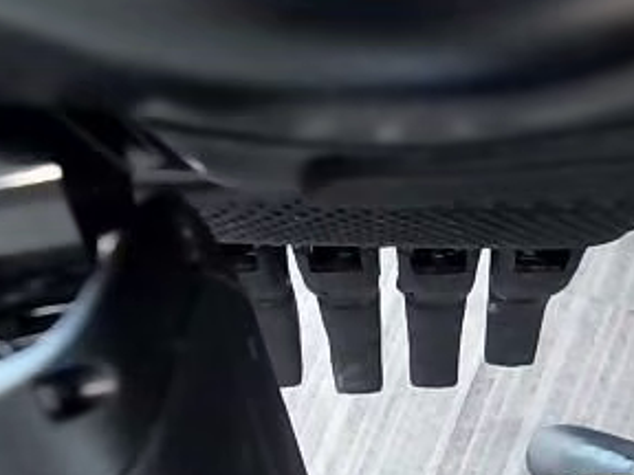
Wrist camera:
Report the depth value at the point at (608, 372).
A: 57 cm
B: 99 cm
A

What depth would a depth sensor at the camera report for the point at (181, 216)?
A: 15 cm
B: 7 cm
B

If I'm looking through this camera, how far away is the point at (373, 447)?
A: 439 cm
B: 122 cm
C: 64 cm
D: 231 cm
C

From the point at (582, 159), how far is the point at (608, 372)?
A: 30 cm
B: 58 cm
B

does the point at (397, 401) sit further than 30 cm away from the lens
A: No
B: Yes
B

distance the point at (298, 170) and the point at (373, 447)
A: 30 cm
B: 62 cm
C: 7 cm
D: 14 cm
B

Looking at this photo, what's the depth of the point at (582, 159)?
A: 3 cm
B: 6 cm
B

